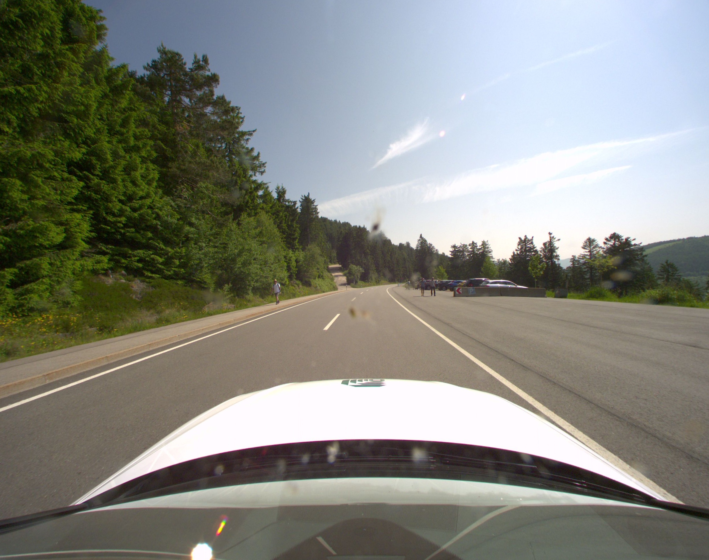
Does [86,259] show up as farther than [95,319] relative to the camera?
Yes

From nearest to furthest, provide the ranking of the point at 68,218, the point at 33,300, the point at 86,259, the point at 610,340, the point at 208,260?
the point at 610,340 → the point at 33,300 → the point at 68,218 → the point at 86,259 → the point at 208,260

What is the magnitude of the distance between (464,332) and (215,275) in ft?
51.5

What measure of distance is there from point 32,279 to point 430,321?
519 inches

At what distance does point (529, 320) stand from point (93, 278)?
17.0 m

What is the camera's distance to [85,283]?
34.1 ft

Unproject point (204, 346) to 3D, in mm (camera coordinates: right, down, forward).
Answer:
(-3819, 1653, 6552)

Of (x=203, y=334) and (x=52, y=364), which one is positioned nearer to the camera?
(x=52, y=364)

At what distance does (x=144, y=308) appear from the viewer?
1129 cm

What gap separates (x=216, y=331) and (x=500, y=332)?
8.71 meters

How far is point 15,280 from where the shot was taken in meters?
7.88

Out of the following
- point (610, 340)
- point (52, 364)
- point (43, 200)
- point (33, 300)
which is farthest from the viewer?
point (43, 200)

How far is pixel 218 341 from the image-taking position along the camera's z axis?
22.9ft

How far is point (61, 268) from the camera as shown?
1022cm

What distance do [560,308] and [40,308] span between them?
20.0m

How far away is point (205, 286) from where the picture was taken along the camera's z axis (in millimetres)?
15896

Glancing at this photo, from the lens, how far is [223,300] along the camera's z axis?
654 inches

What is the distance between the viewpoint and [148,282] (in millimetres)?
13718

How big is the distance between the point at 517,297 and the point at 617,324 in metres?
13.9

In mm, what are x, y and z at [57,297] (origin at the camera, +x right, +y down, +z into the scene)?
(-10147, 630, 8910)

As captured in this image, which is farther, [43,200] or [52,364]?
[43,200]

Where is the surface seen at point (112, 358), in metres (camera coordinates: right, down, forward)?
(-5.02, 1.61, 5.38)

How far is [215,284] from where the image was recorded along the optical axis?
715 inches
